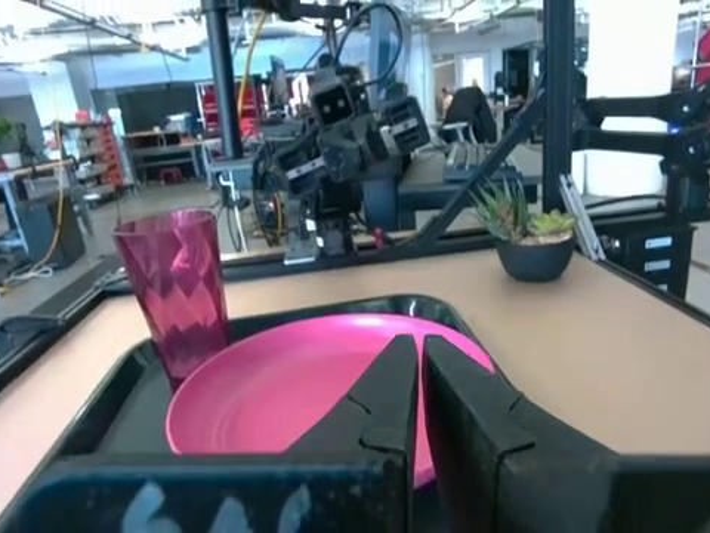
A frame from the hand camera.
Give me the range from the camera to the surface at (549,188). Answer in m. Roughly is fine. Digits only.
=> 0.80
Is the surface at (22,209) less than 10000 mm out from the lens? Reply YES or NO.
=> YES
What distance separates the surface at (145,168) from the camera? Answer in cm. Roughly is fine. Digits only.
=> 456
